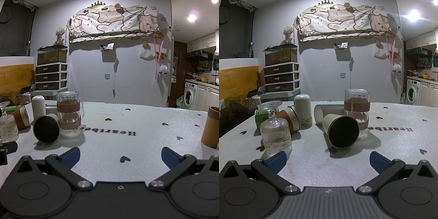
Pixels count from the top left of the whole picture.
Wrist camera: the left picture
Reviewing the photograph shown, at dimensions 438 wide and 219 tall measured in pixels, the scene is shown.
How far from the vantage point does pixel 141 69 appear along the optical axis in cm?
121.2

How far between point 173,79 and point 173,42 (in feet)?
7.432

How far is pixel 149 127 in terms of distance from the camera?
1.449 feet

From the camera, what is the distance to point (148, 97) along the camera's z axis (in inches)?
50.38

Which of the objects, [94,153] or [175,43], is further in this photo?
[175,43]

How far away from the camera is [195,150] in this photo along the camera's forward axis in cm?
28.9

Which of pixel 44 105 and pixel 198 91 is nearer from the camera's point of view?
pixel 44 105

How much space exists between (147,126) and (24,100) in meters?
1.288

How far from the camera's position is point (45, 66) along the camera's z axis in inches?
45.06

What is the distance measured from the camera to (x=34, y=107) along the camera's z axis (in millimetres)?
451

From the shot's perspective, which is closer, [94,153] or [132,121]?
[94,153]

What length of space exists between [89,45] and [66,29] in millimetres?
386

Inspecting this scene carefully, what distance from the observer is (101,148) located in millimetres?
317

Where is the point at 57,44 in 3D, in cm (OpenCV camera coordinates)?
(-54.9, -67.0, 109.9)

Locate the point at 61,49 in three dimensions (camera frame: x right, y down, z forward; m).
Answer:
(-0.520, -0.637, 1.159)

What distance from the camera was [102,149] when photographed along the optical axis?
317mm

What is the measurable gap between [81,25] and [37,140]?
1297 millimetres
